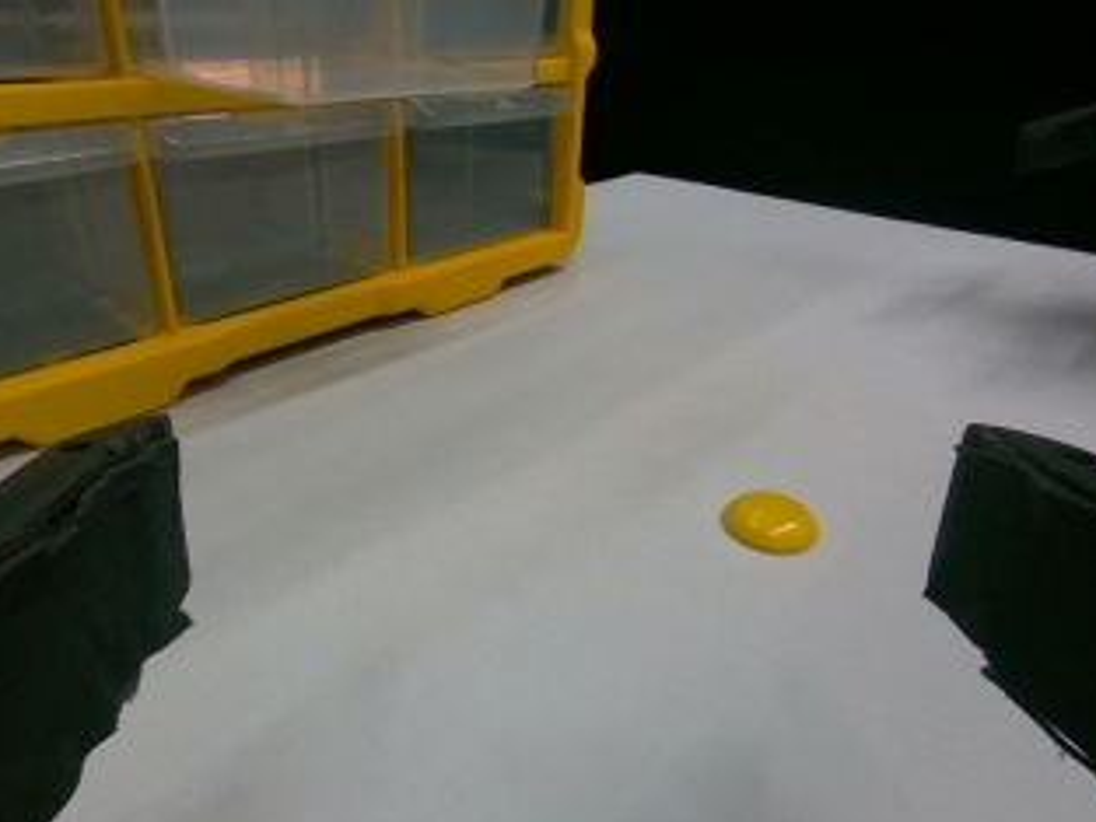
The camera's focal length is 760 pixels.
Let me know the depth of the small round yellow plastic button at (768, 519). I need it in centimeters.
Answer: Maybe 24.0 centimeters.
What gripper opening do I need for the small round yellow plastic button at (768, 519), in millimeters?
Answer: Just about 29 millimeters.
